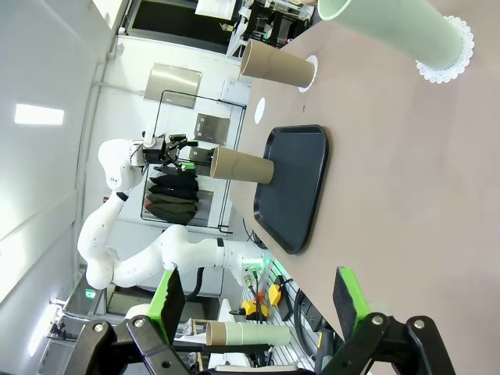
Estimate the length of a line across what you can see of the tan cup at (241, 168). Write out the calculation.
Real span ~ 7.2 cm
Opposite edges: (240, 180), (244, 153)
Apparent span = sqrt((244 - 240)**2 + (180 - 153)**2) = 27 px
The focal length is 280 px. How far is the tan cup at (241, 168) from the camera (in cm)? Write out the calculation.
Depth = focal length * real span / apparent span = 280 * 7.2 / 27 = 74.7 cm
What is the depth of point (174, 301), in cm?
12.7
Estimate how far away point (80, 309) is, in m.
3.693
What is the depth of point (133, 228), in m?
4.367
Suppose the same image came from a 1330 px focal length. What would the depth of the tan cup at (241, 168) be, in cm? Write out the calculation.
Depth = focal length * real span / apparent span = 1330 * 7.2 / 27 = 354.7 cm
